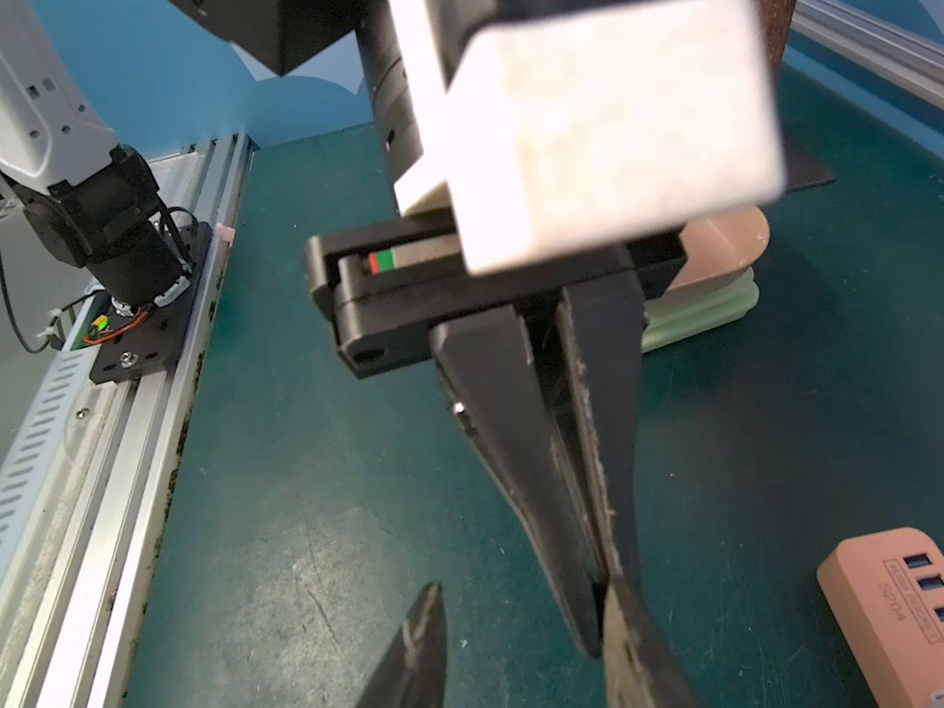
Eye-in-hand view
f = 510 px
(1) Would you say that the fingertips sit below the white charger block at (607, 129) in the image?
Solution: yes
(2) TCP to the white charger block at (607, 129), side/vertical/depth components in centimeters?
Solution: right by 0.9 cm, then up by 8.2 cm, then back by 0.9 cm
